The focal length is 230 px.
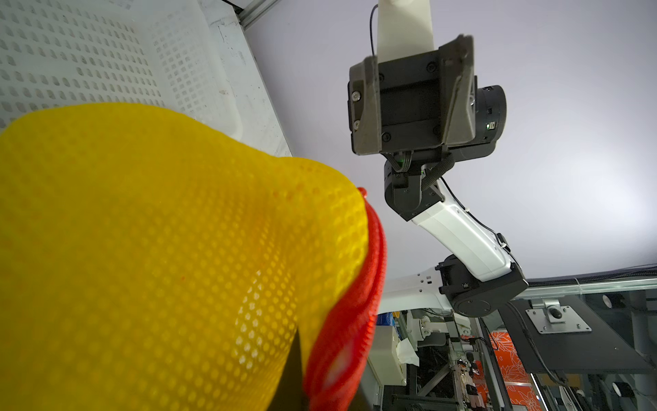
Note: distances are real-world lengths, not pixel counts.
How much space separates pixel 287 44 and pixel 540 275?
3.246 feet

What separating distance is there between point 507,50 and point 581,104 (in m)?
0.197

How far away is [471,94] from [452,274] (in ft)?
1.139

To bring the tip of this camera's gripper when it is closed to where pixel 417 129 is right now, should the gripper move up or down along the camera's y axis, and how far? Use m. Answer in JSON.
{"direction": "up", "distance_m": 0.106}

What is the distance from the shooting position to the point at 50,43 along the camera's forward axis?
280 mm

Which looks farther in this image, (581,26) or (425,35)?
(581,26)

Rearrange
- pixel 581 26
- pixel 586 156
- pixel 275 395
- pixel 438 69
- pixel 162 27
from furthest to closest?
pixel 586 156 → pixel 581 26 → pixel 162 27 → pixel 438 69 → pixel 275 395

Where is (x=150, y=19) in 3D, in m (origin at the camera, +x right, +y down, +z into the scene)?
(-0.279, -0.278, 0.374)

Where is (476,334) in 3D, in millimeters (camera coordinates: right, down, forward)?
(556, 447, 837)

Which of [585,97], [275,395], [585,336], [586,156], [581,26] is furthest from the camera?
[585,336]

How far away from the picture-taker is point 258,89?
0.652m

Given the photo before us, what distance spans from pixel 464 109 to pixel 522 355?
2.570 ft

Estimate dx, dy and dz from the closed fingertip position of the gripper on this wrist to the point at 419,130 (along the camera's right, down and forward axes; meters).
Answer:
(0.078, -0.105, 0.091)

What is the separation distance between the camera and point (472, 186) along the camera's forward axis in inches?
25.76

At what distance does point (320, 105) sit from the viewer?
723 millimetres

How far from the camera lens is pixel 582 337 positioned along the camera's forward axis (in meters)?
0.620

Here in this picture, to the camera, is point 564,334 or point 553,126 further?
point 564,334

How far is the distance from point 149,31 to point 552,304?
115.9cm

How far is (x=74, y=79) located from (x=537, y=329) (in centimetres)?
114.7

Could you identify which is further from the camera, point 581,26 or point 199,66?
point 581,26

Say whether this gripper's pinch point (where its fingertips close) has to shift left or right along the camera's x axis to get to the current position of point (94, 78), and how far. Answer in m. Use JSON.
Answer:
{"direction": "left", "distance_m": 0.309}

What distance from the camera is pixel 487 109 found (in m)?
0.235

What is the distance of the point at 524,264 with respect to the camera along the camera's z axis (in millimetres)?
681

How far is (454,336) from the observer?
0.856 metres

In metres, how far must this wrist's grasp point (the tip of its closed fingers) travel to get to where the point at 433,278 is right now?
0.419

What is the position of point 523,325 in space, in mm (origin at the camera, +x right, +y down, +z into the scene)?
(505, 290, 580)

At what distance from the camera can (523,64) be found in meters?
0.527
